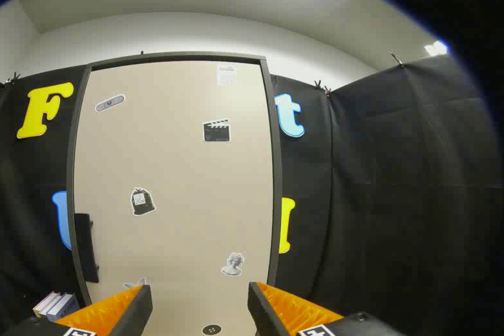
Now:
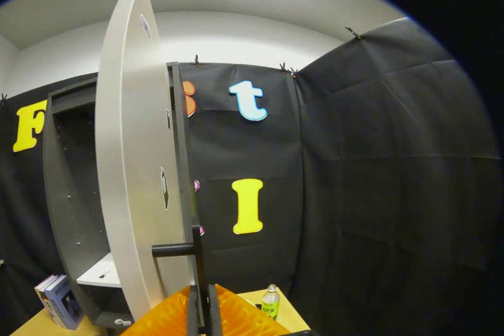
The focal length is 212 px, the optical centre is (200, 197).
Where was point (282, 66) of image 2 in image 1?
[317, 83]
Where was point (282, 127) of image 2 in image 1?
[315, 146]
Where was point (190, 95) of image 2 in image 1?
hidden
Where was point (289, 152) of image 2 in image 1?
[321, 173]
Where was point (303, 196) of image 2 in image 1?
[328, 217]
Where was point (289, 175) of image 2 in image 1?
[319, 195]
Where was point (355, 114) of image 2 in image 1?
[389, 140]
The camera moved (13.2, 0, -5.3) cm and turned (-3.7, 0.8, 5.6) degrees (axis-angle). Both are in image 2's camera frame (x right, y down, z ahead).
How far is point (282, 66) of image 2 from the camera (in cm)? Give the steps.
Match in image 1: (317, 83)
Lens distortion: too large to triangulate
Depth: about 100.8 cm
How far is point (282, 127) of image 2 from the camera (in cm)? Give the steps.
Match in image 1: (315, 146)
Lens distortion: too large to triangulate
Depth: about 103.8 cm
